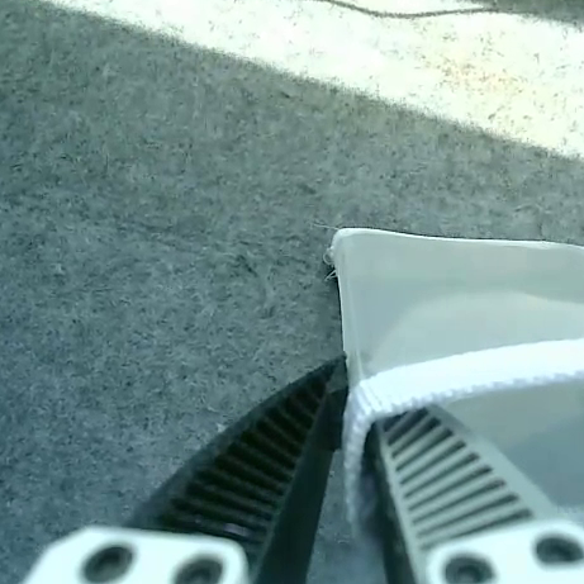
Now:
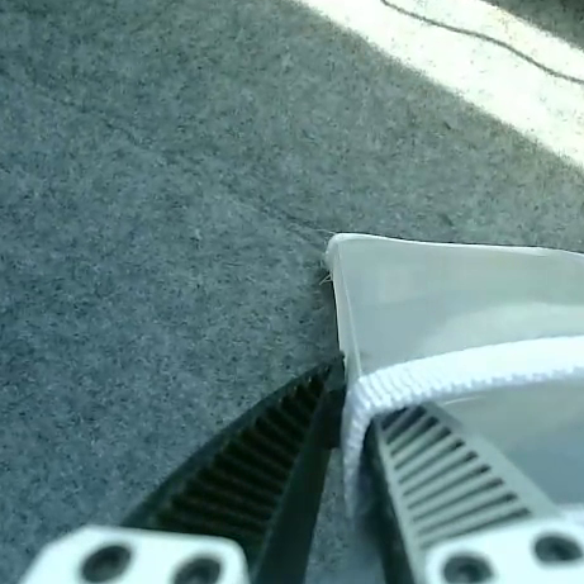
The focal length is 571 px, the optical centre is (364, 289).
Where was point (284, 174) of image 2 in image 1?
[132, 186]
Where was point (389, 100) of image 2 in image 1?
[220, 84]
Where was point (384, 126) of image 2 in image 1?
[222, 111]
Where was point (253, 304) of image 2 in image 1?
[134, 324]
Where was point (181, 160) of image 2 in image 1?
[25, 199]
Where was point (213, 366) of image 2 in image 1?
[109, 397]
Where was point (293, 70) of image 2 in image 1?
[116, 79]
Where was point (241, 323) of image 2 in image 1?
[126, 347]
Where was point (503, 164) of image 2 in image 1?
[350, 118]
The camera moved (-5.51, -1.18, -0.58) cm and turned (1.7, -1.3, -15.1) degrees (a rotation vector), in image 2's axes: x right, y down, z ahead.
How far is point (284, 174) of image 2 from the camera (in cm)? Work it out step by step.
In image 1: (132, 186)
Lens distortion: small
Corrected for the turn = (132, 186) rotated by (-1.7, 1.3, 15.1) degrees = (180, 150)
Disparity in x = 180 - 284 = -104 px
Pixels from centre = 180 - 364 = -184 px
Depth = (focal length * move right - pixels from centre * move ahead) / disparity = (571 * (-5.51) - (-184) * (-0.58)) / (-104) = (-3146.21 - 106.72) / (-104) = -3252.93 / (-104) = 31.3 cm
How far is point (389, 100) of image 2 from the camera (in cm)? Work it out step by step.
In image 1: (220, 84)
Lens distortion: small
Corrected for the turn = (220, 84) rotated by (-1.7, 1.3, 15.1) degrees = (290, 75)
Disparity in x = 290 - 389 = -99 px
Pixels from centre = 290 - 364 = -74 px
Depth = (focal length * move right - pixels from centre * move ahead) / disparity = (571 * (-5.51) - (-74) * (-0.58)) / (-99) = (-3146.21 - 42.92) / (-99) = -3189.13 / (-99) = 32.2 cm
